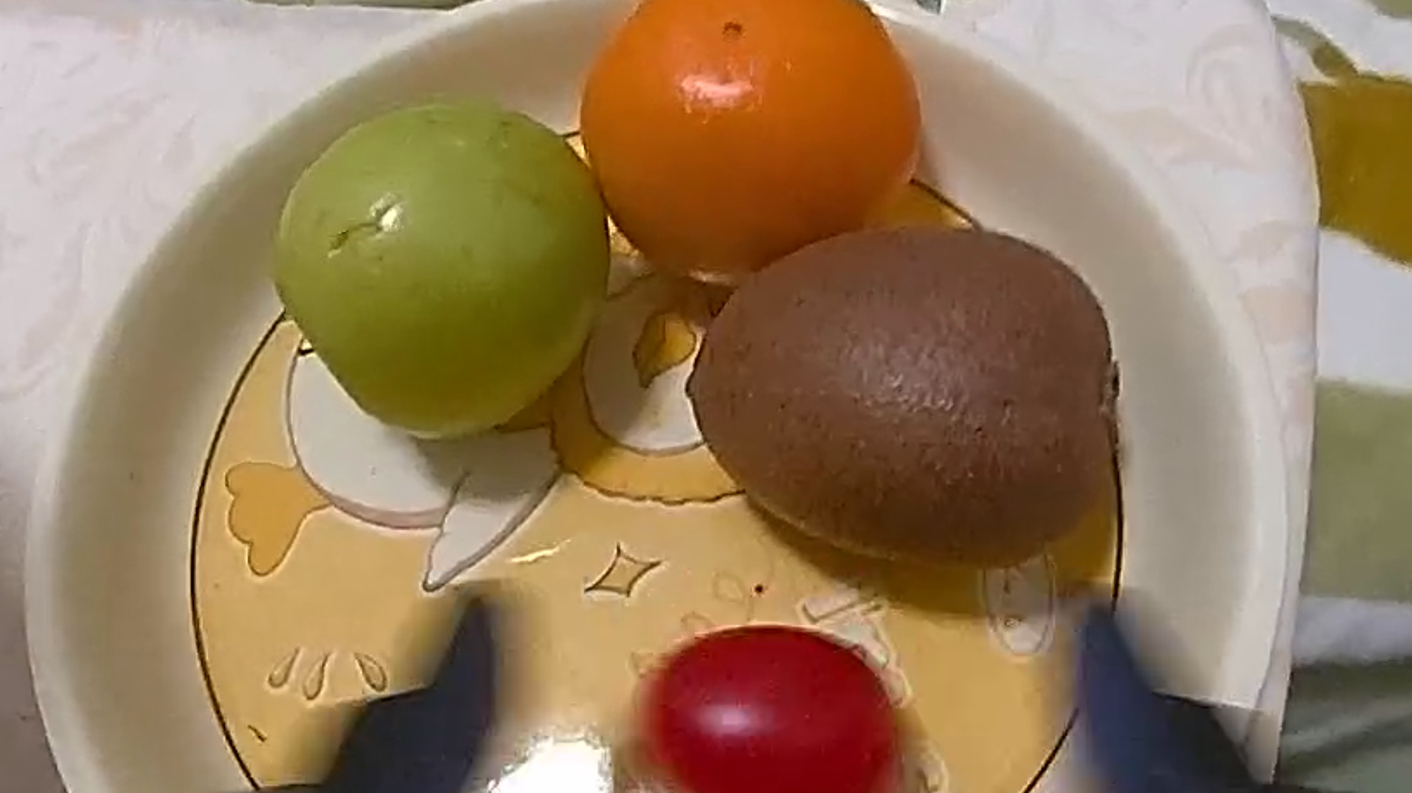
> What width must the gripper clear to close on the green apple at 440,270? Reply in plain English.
Around 0.052 meters across.
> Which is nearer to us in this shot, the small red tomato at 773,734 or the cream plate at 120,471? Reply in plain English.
The closer one is the small red tomato.
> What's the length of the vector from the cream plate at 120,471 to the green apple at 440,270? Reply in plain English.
I get 0.078 meters.
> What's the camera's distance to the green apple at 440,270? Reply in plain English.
I'd estimate 0.147 meters.
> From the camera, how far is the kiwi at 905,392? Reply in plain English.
About 0.142 meters.
